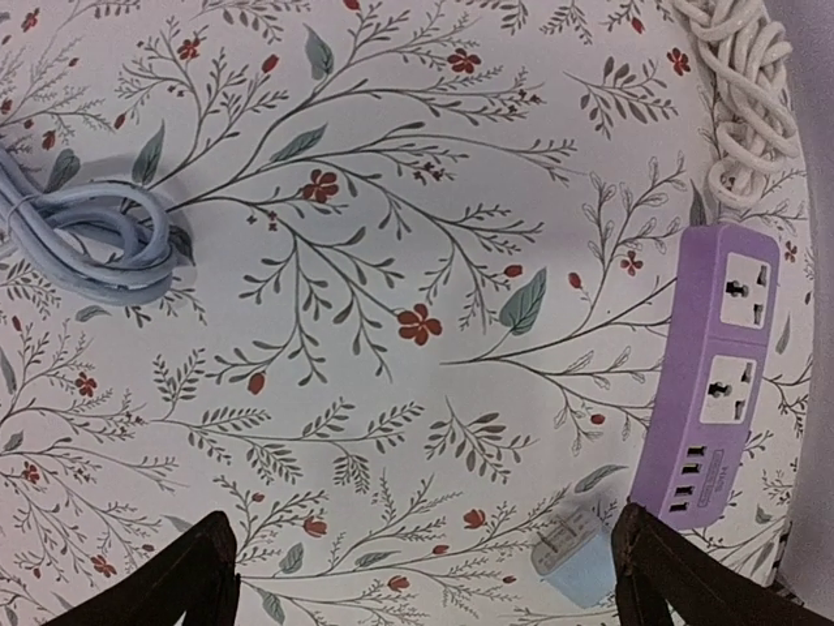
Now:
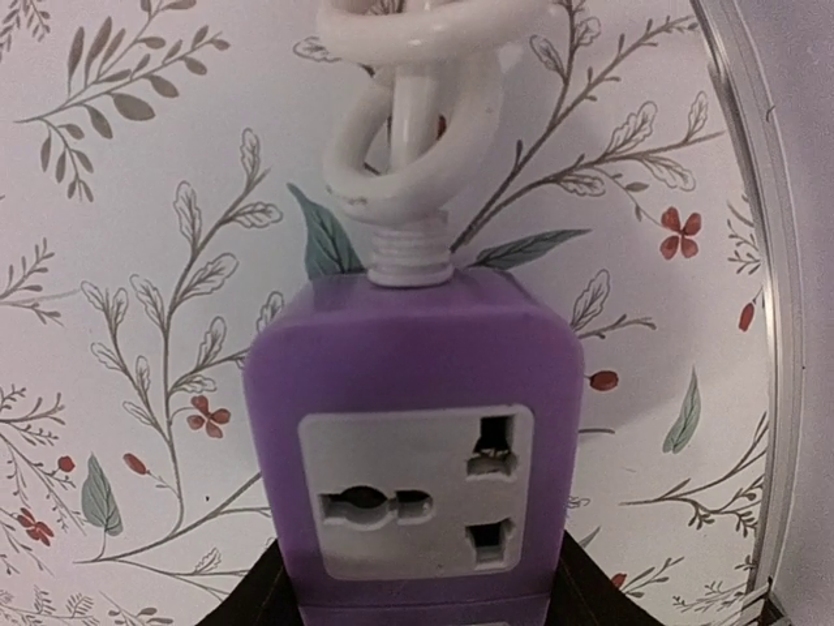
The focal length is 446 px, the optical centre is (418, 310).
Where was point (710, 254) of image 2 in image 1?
[798, 265]
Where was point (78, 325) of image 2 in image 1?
[579, 191]
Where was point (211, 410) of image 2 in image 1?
[635, 260]
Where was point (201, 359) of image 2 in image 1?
[640, 233]
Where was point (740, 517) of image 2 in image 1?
[797, 421]
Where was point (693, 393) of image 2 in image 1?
[788, 325]
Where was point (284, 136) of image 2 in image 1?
[691, 161]
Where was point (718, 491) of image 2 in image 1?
[791, 392]
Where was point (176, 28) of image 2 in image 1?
[657, 92]
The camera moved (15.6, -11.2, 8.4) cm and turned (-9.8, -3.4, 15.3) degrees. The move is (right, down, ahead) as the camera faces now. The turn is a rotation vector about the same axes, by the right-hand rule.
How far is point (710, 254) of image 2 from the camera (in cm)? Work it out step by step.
Same point in image 1: (798, 265)
Lens distortion: too large to triangulate
Estimated depth ~ 9.9 cm
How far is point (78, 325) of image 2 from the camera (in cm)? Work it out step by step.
Same point in image 1: (579, 191)
Lens distortion: too large to triangulate
Estimated depth ~ 9.5 cm
